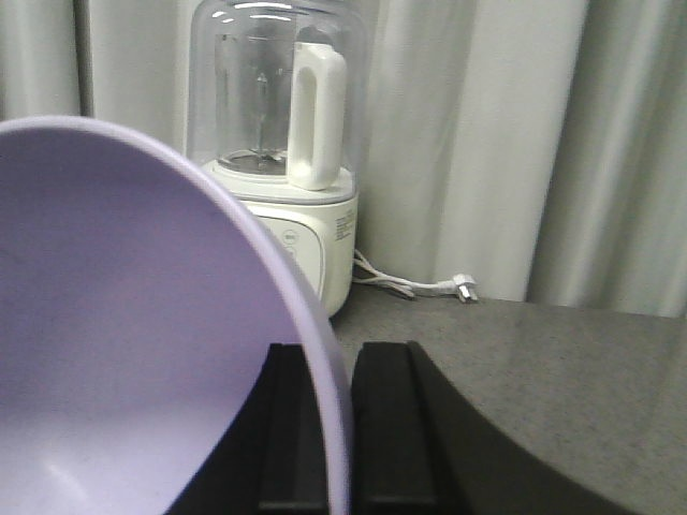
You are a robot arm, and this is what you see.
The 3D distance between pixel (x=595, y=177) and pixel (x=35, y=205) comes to 72 cm.
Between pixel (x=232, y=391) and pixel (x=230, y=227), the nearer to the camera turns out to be pixel (x=230, y=227).
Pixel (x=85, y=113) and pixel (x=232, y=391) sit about 72 cm from each other.
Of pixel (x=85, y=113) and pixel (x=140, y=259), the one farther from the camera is pixel (x=85, y=113).
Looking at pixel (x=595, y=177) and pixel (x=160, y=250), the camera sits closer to pixel (x=160, y=250).
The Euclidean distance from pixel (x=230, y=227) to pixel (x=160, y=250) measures 3 cm.
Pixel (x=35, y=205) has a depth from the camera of 13 cm.
